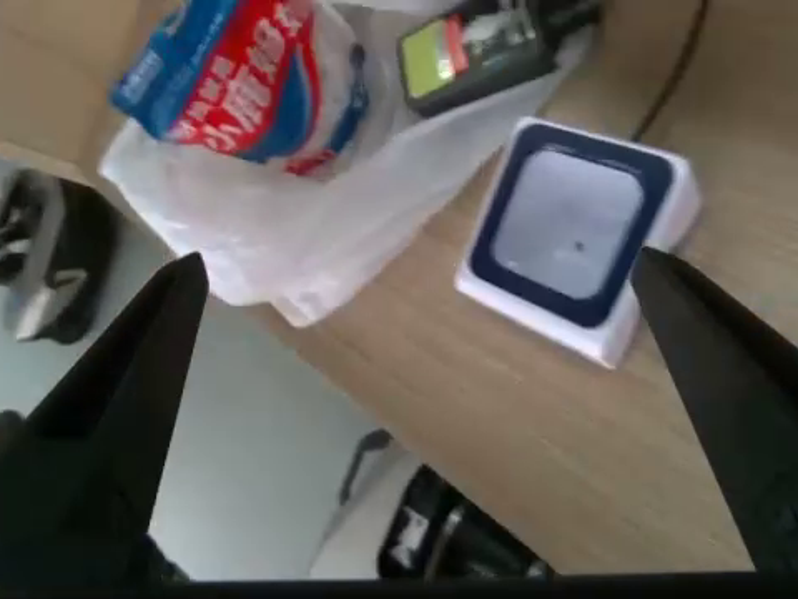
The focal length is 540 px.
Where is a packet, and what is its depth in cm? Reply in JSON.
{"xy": [243, 84], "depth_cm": 37.8}
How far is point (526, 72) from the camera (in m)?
0.347
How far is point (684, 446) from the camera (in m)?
0.284
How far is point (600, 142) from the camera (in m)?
0.290
